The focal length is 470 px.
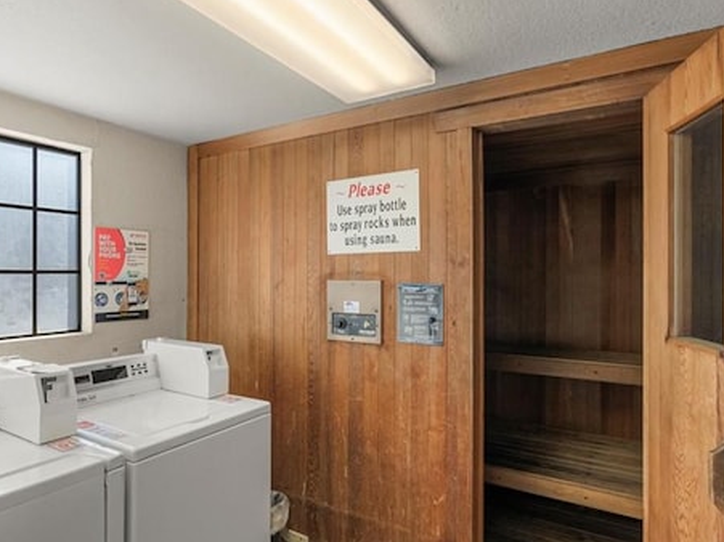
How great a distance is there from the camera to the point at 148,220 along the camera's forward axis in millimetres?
2572

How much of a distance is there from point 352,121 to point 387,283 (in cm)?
79

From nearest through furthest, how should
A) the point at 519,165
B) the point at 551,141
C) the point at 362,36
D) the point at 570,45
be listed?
1. the point at 362,36
2. the point at 570,45
3. the point at 551,141
4. the point at 519,165

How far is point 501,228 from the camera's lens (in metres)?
3.38

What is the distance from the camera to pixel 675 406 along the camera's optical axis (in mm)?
1476

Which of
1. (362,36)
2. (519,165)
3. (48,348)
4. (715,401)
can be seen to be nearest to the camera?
(715,401)

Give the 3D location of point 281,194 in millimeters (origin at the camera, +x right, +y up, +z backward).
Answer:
(-433, 402, -2487)

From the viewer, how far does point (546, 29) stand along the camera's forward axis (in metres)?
1.63

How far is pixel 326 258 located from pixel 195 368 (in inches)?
32.0

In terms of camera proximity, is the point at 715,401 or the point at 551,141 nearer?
the point at 715,401

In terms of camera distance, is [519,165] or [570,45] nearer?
[570,45]

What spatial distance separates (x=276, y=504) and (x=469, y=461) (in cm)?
94

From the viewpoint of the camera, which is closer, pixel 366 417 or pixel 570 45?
pixel 570 45

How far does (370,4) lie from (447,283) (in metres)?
1.13

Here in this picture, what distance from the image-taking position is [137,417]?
1.64 metres

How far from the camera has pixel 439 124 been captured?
209 cm

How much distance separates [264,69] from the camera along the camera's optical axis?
1811mm

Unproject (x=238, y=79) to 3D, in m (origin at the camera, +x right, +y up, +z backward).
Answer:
(-0.50, 0.77, -1.89)

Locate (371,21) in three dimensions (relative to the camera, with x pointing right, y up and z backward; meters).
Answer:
(0.02, 0.71, -1.38)

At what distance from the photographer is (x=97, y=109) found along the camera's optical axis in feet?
7.08

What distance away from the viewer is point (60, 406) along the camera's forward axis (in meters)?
1.40

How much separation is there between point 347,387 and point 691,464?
1326mm

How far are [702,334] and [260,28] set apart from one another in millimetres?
1471
